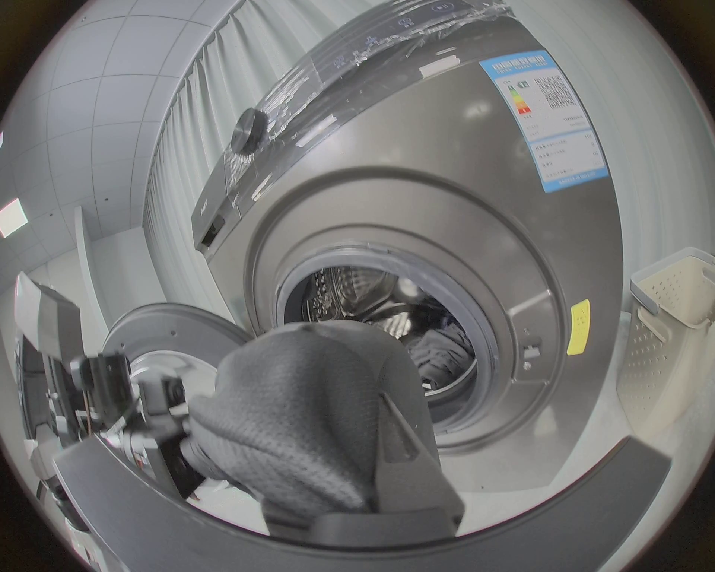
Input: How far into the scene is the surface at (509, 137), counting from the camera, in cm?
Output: 9.2 cm, roughly.
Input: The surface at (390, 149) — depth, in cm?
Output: The camera is 13.3 cm from the surface at (390, 149).
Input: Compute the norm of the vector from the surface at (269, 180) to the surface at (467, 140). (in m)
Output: roughly 0.199 m
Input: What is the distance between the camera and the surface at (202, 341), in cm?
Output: 26.9 cm.
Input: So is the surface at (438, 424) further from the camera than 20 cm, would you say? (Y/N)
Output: Y
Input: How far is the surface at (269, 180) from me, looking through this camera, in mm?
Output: About 192 mm from the camera.
